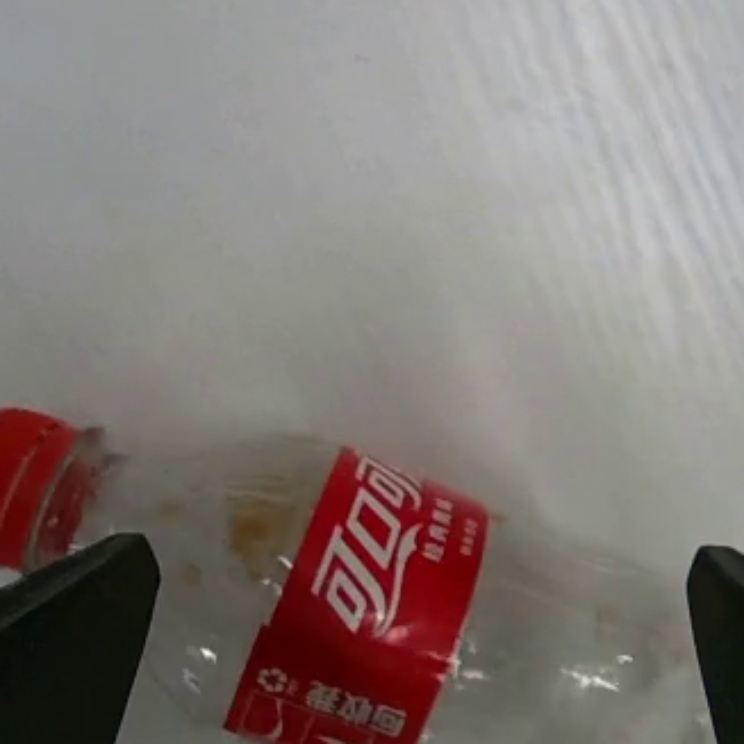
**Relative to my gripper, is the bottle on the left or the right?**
The answer is left.

